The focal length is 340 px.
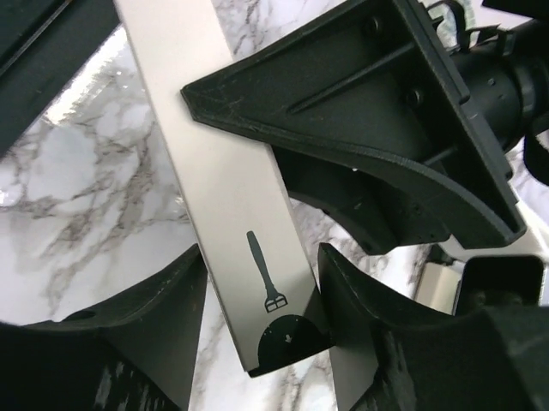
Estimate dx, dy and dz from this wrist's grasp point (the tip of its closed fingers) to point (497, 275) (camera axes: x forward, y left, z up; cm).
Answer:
(0.3, -10.7, -1.1)

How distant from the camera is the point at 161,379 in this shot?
0.286 ft

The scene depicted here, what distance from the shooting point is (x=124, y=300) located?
8.5cm

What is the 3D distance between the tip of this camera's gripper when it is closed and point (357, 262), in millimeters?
225

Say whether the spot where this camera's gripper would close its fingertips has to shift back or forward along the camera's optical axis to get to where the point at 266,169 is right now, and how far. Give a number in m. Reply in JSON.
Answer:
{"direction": "back", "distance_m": 0.028}

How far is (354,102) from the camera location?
12.1 centimetres

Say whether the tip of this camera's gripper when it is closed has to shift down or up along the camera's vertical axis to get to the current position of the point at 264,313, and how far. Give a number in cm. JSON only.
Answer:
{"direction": "down", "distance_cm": 1.8}

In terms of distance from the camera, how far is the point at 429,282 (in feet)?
1.226

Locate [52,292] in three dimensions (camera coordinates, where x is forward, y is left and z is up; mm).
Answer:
(233, 157, -60)

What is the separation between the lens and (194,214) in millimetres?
117

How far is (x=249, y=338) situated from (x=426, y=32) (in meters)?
0.122

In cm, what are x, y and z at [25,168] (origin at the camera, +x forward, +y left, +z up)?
(22.6, 17.1, 2.7)

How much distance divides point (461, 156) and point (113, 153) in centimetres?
23.0

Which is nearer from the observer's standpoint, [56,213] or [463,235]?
[463,235]

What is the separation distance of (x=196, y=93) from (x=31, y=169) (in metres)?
0.182

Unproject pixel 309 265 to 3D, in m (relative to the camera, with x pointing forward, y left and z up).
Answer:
(0.122, -0.012, -0.021)

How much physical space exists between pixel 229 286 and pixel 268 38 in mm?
262

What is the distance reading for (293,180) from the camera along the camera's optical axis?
178 millimetres

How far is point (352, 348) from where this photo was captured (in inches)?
3.50

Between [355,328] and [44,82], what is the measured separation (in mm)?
261

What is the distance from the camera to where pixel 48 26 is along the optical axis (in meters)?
0.232

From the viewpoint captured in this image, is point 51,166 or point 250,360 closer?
point 250,360

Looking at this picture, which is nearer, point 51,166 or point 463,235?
point 463,235

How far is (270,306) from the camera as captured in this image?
0.392 feet
